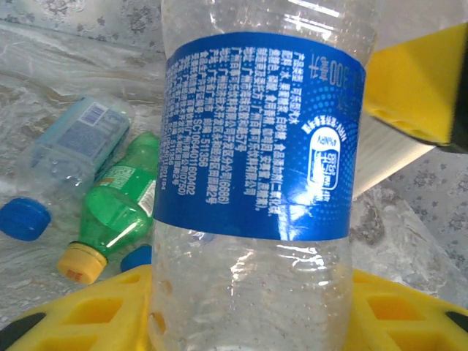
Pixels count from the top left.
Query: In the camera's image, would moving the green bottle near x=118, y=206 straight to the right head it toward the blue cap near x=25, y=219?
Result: no
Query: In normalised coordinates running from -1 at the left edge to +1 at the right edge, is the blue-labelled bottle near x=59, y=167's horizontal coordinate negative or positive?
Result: negative
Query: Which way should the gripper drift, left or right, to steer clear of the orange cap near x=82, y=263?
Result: right
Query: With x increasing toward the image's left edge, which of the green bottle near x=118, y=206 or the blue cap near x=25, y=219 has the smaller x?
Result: the green bottle
